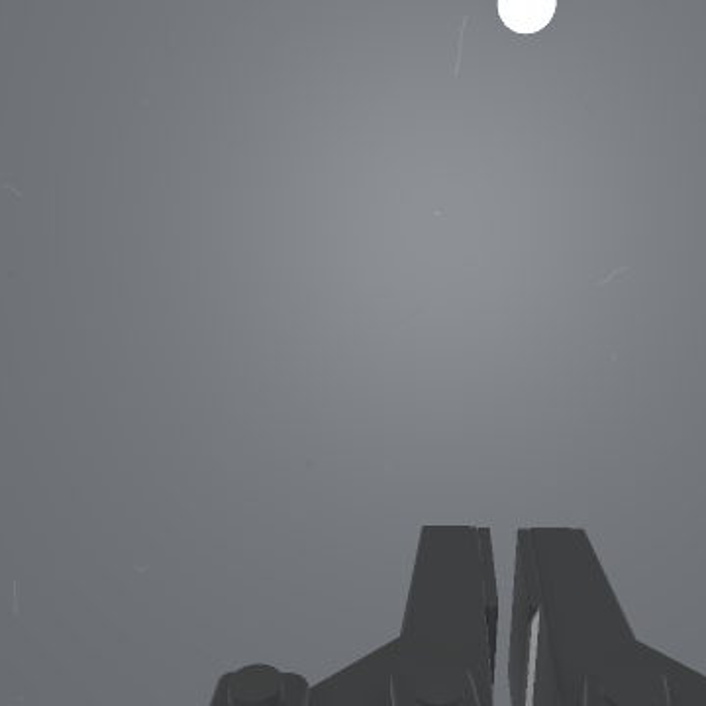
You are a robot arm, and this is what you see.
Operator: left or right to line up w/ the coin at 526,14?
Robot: right
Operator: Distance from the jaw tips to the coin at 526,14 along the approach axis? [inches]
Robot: 10.0 in
